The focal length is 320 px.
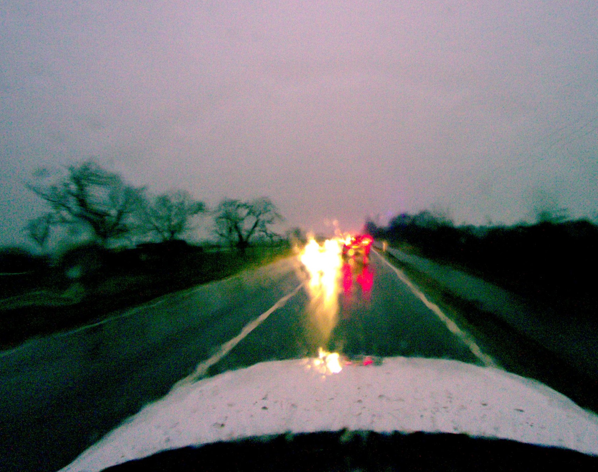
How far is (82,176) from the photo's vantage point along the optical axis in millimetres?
33273

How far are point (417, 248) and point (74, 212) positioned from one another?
32.1 m

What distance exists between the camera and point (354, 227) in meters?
18.7

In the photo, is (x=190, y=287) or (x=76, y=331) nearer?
(x=76, y=331)

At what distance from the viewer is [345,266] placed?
18.8m

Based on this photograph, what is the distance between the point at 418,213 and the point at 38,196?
4648 centimetres

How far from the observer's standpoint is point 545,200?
35.0ft

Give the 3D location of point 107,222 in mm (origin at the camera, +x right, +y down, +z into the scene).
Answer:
(-18267, -1332, 35276)

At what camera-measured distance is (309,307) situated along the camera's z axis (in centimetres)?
709

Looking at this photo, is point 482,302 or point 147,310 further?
point 147,310

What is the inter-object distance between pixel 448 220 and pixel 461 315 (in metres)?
19.0

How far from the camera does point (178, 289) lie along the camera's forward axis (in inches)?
493

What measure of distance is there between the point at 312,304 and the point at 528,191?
31.5 ft

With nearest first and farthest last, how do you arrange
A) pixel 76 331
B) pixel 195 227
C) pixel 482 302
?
pixel 76 331
pixel 482 302
pixel 195 227

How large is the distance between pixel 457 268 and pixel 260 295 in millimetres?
10395

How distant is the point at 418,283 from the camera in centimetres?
1013

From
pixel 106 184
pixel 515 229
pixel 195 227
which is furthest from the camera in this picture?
pixel 195 227

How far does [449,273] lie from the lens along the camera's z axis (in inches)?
499

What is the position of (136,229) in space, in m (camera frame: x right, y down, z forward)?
(-15.16, -0.68, 34.18)

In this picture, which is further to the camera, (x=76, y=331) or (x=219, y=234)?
(x=219, y=234)

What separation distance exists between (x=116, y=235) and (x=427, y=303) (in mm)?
34794

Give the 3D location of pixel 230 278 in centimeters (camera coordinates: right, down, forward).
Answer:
(-265, 170, 1380)

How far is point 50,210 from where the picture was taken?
33667mm
